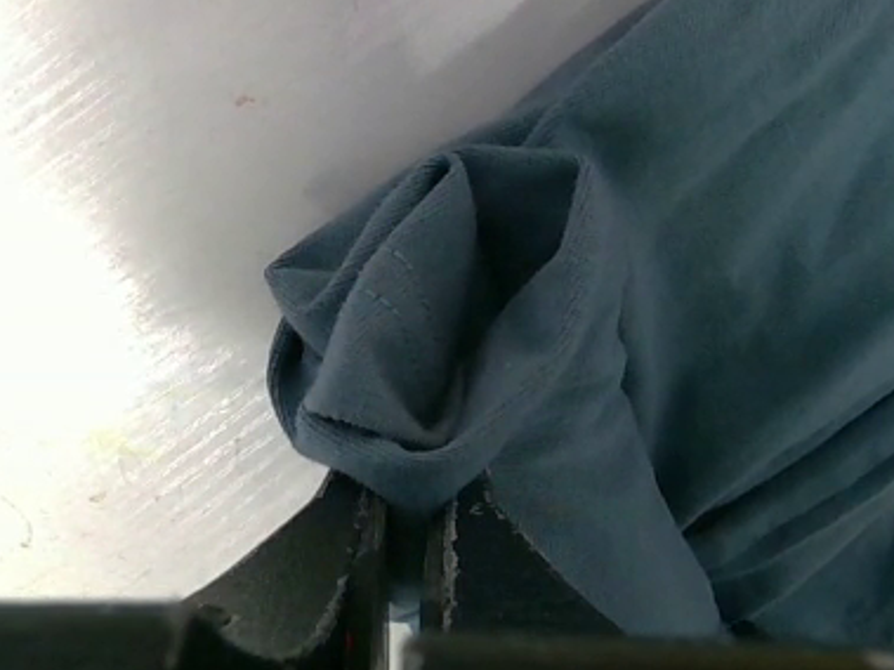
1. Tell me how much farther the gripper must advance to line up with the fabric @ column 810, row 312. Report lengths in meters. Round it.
Close to 0.03 meters.
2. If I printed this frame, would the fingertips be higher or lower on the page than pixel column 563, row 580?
In the frame, the fingertips appear higher than pixel column 563, row 580.
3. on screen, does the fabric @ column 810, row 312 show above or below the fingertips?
In the 2D image, the fabric @ column 810, row 312 is above the fingertips.
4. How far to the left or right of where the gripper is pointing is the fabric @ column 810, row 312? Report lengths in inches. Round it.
3 inches right to line up with the fabric @ column 810, row 312.
